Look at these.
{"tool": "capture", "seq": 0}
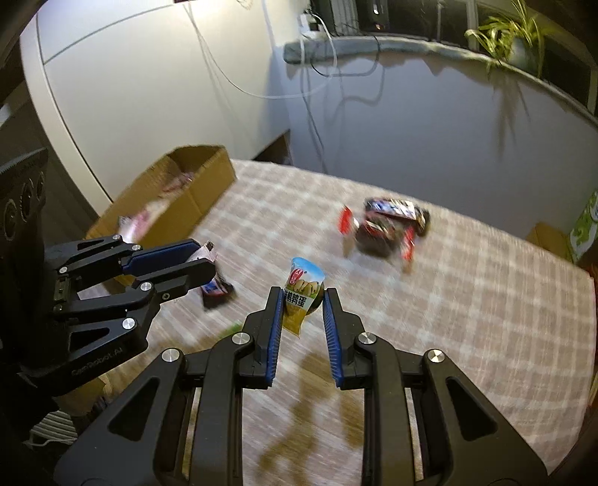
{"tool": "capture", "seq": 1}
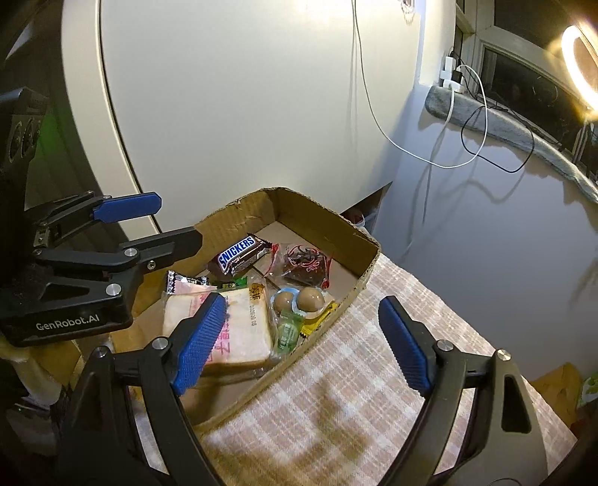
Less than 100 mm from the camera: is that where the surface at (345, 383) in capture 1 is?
No
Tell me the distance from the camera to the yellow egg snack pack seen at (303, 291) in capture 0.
115 mm
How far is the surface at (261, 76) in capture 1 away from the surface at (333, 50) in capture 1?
133 mm
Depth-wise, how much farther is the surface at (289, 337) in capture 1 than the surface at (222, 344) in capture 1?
29 mm
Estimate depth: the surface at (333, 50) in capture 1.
262 mm
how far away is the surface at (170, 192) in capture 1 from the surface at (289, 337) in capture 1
210 mm
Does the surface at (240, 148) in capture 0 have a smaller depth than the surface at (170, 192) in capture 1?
No
